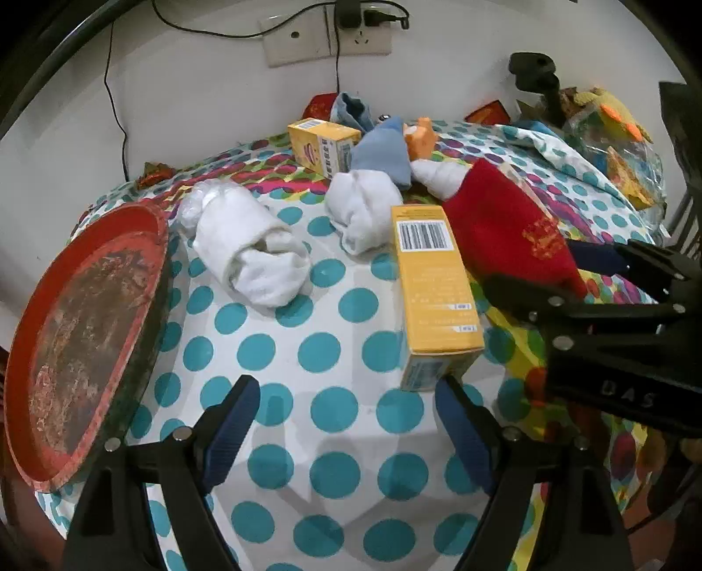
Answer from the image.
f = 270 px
| the surface at (526, 117)–the surface at (299, 101) distance (centimeters) | 39.4 |
| shallower of the surface at (154, 489) and the surface at (526, 117) | surface at (154, 489) |
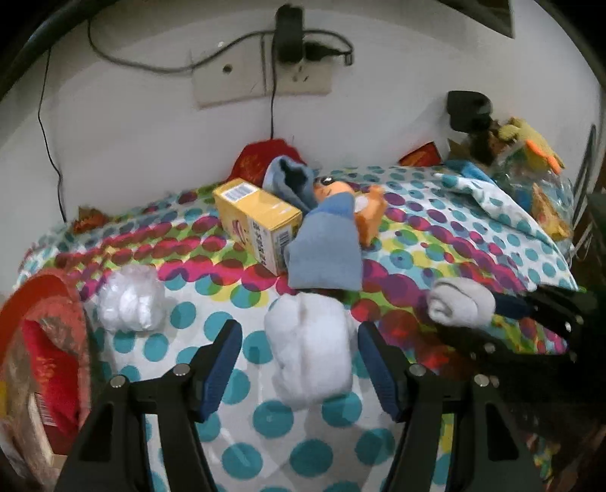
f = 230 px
| the surface at (235, 372)–the surface at (229, 449) distance (centimeters) | 5.2 |
| shallower of the surface at (229, 449) and the surface at (252, 83) | surface at (229, 449) |
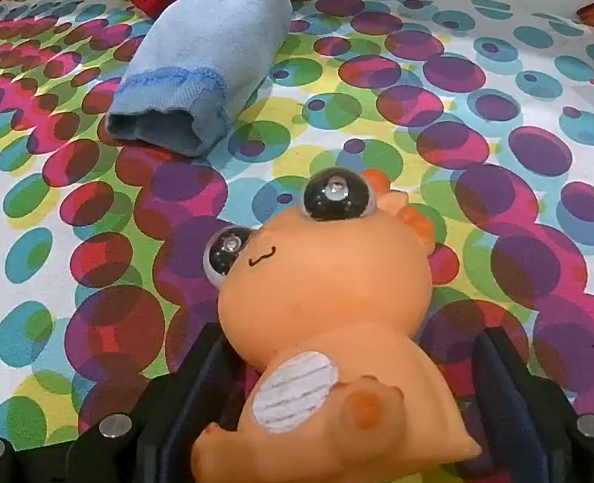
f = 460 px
| the surface at (320, 84)–the surface at (308, 239) distance (centimeters) | 12.3 |
| shallower of the surface at (397, 96) and the surface at (91, 20) | surface at (397, 96) |
